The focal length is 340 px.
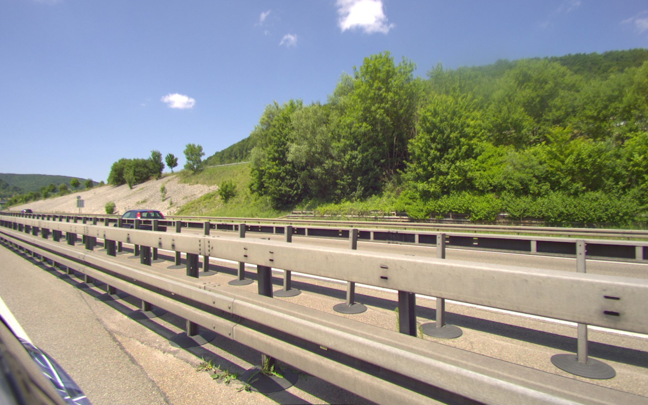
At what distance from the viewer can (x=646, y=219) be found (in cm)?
1582

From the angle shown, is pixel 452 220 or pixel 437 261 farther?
pixel 452 220

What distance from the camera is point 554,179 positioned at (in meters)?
18.5

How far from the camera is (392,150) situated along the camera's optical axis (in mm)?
33768

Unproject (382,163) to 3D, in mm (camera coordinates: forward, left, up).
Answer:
(27551, -5217, 3012)

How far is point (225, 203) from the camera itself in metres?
43.2

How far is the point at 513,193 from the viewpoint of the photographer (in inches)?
771

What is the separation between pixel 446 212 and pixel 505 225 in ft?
11.4

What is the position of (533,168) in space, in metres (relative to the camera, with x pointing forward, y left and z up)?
(19.40, -12.38, 1.83)

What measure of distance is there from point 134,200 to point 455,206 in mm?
65827

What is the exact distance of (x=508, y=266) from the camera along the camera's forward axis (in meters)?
8.70

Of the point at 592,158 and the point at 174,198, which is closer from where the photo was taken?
the point at 592,158

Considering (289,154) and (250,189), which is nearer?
(289,154)

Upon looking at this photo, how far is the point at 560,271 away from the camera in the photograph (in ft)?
25.9

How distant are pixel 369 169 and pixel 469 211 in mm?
9941

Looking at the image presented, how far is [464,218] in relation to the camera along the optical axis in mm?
21184

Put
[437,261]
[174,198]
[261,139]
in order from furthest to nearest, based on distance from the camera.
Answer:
[174,198] > [261,139] > [437,261]

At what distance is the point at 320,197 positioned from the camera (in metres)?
31.3

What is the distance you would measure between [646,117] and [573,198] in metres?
5.65

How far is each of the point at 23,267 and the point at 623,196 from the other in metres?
24.0

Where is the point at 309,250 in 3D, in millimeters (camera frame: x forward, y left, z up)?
(12095, 333, -1709)

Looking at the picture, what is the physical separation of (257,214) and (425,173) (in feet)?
62.2

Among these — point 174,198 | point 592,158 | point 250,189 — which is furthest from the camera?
point 174,198
